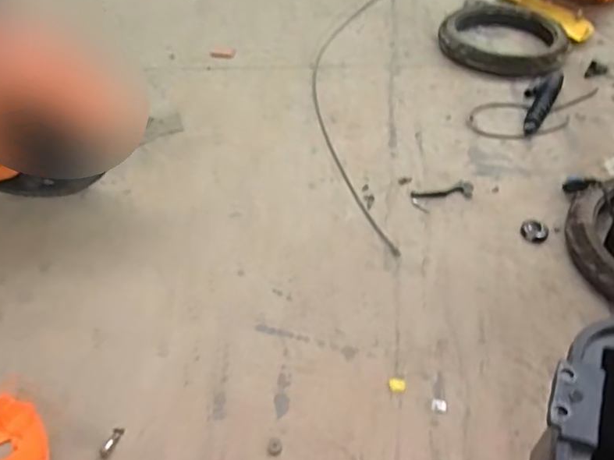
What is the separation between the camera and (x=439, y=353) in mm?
892

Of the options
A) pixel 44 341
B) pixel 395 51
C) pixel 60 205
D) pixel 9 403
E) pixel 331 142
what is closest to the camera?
pixel 9 403

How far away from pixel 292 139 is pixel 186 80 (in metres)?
0.36

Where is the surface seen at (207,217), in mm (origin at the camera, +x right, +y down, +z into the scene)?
(-199, -24, 1116)

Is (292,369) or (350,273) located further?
(350,273)

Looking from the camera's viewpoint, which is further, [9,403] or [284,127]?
[284,127]

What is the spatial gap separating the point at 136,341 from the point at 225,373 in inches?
6.40

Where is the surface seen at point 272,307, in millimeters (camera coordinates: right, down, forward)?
(-59, 135, 965)

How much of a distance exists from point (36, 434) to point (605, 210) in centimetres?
104.6

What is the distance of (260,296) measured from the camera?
98.3 cm

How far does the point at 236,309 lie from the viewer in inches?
38.08

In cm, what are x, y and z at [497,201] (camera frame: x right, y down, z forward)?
(39.6, -5.9, 112.4)

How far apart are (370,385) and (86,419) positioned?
0.43m

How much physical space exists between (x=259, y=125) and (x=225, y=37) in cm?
44.9

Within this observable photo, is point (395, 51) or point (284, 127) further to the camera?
point (395, 51)

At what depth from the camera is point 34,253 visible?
106.3cm

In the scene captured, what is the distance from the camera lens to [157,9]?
5.662 feet

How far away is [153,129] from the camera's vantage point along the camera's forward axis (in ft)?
4.29

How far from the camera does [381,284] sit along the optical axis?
0.99 metres

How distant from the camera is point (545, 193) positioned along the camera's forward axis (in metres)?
1.13

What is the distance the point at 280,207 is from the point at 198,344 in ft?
1.11

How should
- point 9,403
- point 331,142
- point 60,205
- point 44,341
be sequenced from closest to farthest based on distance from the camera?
point 9,403 → point 44,341 → point 60,205 → point 331,142

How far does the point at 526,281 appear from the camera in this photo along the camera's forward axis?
0.99 meters
